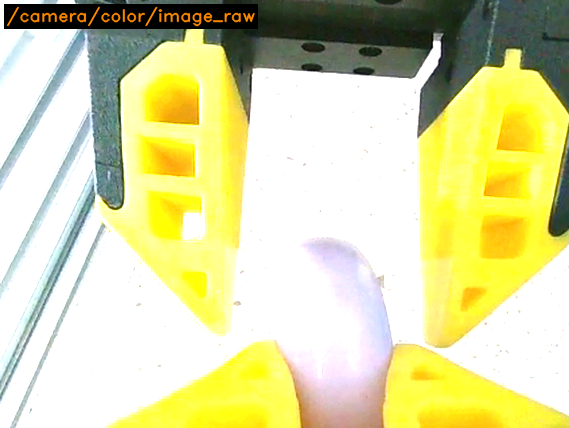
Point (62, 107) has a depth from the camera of 13.3 inches.
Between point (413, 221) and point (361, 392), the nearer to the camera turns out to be point (361, 392).
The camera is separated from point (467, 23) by 4.4 inches.
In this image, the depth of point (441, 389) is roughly 2.9 inches.
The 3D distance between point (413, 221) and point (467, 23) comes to 9.6 inches.
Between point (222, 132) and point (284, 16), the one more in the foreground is point (222, 132).
